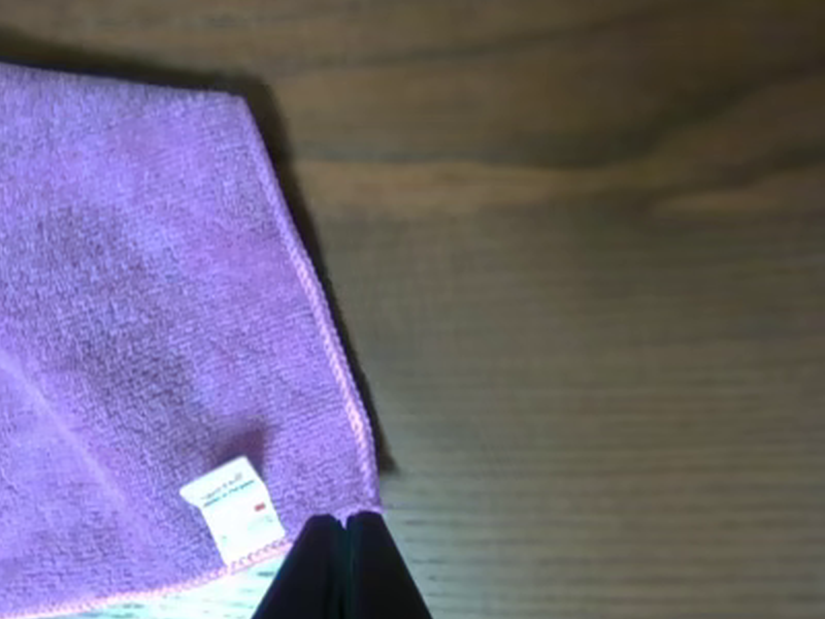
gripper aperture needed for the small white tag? approximately 0.021 metres
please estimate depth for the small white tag approximately 0.202 metres
